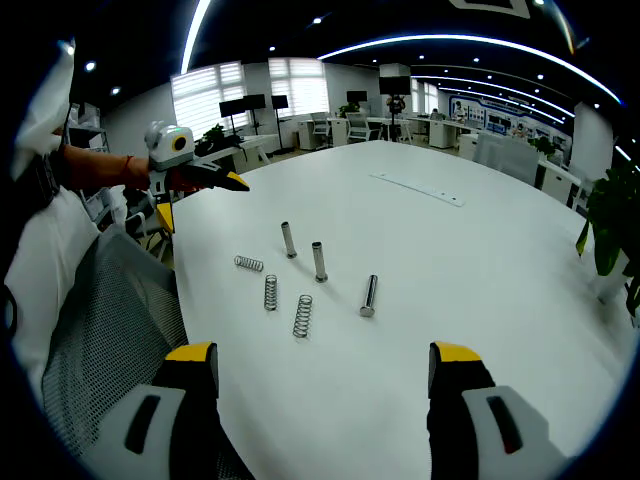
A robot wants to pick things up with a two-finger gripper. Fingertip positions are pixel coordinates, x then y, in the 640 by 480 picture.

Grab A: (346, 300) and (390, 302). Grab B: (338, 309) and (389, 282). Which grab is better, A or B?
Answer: A

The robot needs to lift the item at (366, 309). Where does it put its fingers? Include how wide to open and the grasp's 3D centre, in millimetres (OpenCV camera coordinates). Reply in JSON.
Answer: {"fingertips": [[366, 274], [373, 321]], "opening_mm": 76, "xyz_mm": [57, 59, 251]}

